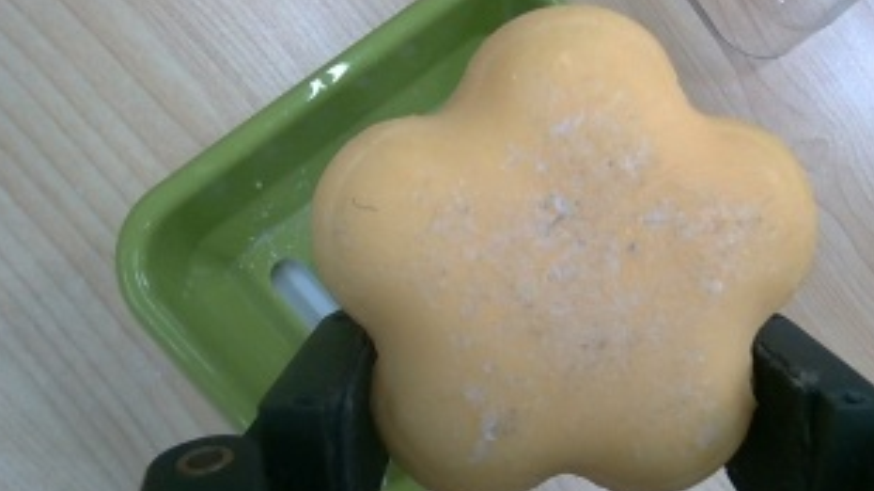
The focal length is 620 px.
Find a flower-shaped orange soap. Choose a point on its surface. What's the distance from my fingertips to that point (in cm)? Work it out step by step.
Where the fingertips would meet: pixel (563, 362), depth ≈ 11.2 cm
Flower-shaped orange soap: pixel (568, 249), depth ≈ 7.1 cm
Ahead = object depth − fingertip depth = 7.1 − 11.2 = -4.1 cm
Right of the fingertips ≈ -0.3 cm
Down from the fingertips ≈ -1.5 cm
Total distance = √(ahead² + right² + down²) = √((-4.1)² + (-0.3)² + (-1.5)²) = 4.4 cm
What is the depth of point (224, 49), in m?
0.17
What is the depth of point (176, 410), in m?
0.16
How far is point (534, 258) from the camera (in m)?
0.07
